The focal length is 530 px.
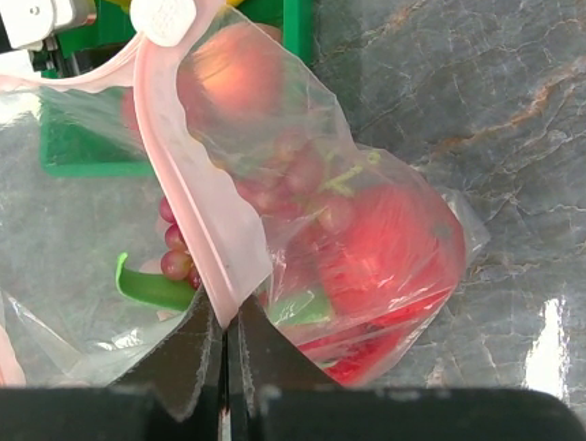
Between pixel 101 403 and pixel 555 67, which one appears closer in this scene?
pixel 101 403

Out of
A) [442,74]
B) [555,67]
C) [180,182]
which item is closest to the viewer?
[180,182]

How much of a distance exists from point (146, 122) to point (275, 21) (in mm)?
328

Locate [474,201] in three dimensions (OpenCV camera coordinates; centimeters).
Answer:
(12.4, -1.3, 38.0)

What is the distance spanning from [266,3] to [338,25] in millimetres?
63

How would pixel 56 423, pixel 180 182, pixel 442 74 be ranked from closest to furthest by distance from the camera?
pixel 56 423
pixel 180 182
pixel 442 74

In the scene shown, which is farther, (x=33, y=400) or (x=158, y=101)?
(x=158, y=101)

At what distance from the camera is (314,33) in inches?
16.58

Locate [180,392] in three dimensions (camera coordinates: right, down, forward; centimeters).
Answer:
(-1.6, 2.4, 7.3)

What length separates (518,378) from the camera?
371 millimetres

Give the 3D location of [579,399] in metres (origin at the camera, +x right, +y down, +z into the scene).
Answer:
(0.181, 0.113, 0.358)

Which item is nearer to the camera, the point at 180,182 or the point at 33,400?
the point at 33,400

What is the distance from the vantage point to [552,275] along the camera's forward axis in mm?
363

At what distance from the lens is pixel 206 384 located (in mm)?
78

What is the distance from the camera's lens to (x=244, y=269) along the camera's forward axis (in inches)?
5.28

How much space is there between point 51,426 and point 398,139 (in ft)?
1.26

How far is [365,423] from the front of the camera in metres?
0.03

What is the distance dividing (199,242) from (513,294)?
0.995 ft

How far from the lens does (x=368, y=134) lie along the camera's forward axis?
0.41 m

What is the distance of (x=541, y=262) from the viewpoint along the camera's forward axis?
0.36 metres

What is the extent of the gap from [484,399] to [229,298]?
0.292 feet

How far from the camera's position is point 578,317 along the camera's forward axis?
35.8cm
